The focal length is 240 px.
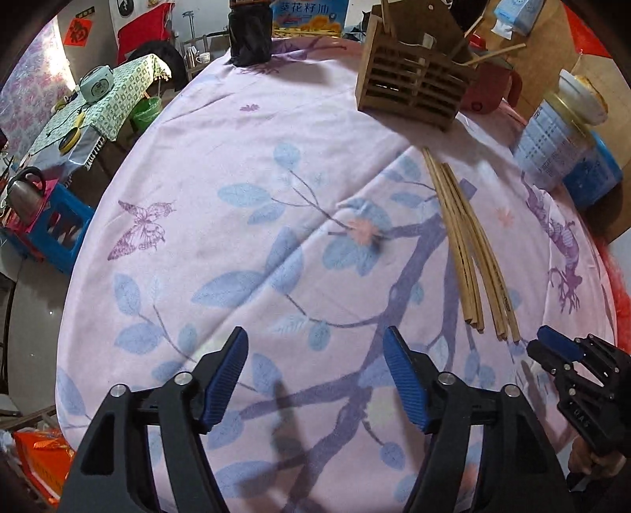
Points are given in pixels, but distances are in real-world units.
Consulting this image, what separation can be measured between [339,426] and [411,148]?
0.29 m

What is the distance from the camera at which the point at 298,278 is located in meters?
0.17

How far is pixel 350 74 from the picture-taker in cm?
32.4

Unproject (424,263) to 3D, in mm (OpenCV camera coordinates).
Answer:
(91, -4, 192)

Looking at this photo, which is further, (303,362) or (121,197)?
(121,197)

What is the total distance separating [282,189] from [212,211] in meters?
0.06

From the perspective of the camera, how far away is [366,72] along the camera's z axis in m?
0.22

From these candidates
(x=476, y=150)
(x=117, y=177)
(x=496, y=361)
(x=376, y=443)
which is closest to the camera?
(x=376, y=443)

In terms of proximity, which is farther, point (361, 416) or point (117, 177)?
point (117, 177)

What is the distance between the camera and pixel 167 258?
0.17 metres

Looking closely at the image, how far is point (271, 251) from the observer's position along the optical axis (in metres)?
0.18

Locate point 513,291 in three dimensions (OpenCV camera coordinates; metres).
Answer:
(0.207, 0.023, 0.193)

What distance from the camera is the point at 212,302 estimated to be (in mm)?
160

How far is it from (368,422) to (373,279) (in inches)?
4.16

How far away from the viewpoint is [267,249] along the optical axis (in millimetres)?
181

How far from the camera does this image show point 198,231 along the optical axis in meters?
0.18

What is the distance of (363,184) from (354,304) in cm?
11.6

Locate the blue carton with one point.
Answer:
(311, 14)
